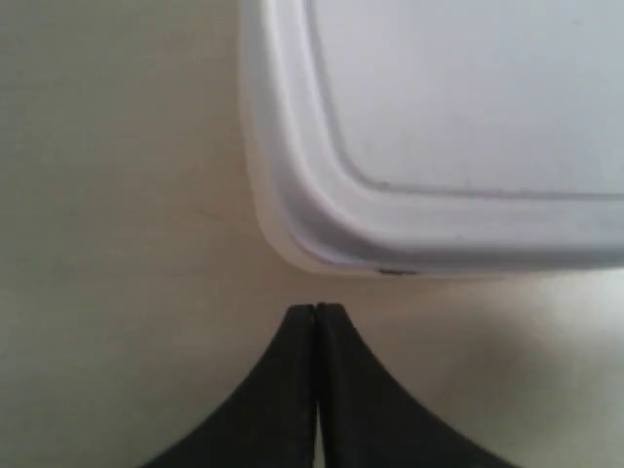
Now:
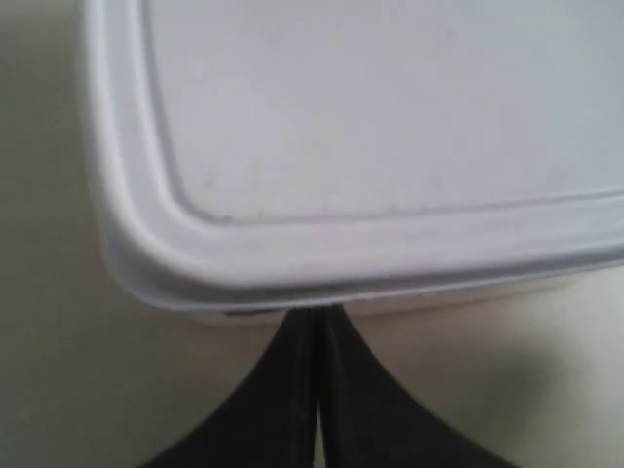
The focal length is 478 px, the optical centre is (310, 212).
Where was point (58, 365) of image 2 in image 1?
[150, 46]
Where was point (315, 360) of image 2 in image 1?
on the gripper
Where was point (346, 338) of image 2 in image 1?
on the gripper
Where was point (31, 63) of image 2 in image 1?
out of view
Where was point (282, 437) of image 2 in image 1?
on the gripper
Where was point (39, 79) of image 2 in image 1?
out of view
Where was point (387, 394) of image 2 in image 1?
on the gripper
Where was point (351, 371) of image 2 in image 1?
on the gripper
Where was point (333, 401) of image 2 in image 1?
on the gripper
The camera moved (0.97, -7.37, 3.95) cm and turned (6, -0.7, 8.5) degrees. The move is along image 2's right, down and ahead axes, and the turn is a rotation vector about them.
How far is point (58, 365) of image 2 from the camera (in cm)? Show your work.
Match in image 1: (150, 46)
Lens distortion: small
With the camera's turn undone = (150, 46) rotated by (-6, 0.7, -8.5) degrees = (142, 125)
Disparity in y = 125 - 365 = -240 px
Pixels from centre = 125 - 212 = -87 px
Depth = (focal length × move down - pixels from centre × move ahead) / disparity = (478 × (-7.37) - (-87) × 3.95) / (-240) = (-3522.86 - (-343.65)) / (-240) = -3179.21 / (-240) = 13.2 cm
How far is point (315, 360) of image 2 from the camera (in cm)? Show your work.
Match in image 1: it moves with the camera, so can't triangulate
Depth by eye ≈ 9.8 cm
